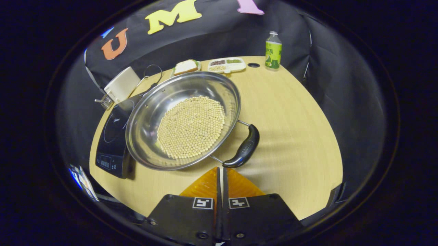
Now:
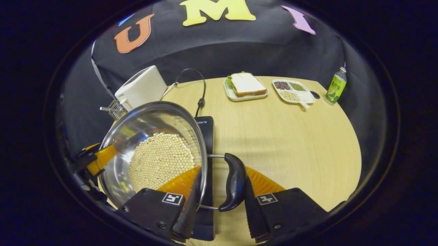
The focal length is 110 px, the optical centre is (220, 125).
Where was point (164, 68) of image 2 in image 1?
[139, 67]
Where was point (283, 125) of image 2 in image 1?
hidden
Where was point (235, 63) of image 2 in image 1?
[189, 54]
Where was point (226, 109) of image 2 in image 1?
hidden
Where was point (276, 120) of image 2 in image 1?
hidden
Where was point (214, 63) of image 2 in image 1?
[173, 57]
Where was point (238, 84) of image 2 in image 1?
[177, 68]
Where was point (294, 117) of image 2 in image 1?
hidden
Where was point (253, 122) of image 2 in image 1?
hidden
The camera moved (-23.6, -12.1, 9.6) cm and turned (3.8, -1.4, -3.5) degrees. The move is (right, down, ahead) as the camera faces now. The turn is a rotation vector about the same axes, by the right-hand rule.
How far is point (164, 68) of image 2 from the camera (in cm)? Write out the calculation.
In image 1: (139, 67)
Lens distortion: too large to triangulate
Estimated depth: about 49.7 cm
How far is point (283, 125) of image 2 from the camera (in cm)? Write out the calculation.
In image 1: hidden, so can't triangulate
Estimated depth: about 27.9 cm
